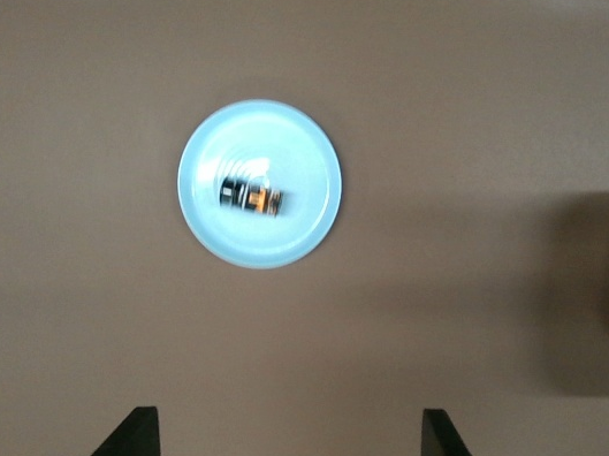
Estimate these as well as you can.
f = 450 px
(1) How much do the fingers need to go left or right to get in line with the blue plate at [263, 143], in centimeters?
Solution: 5.4 left
(2) I need the approach-axis distance from the fingertips to the blue plate at [263, 143]. Give it in centimeters.
Solution: 35.8
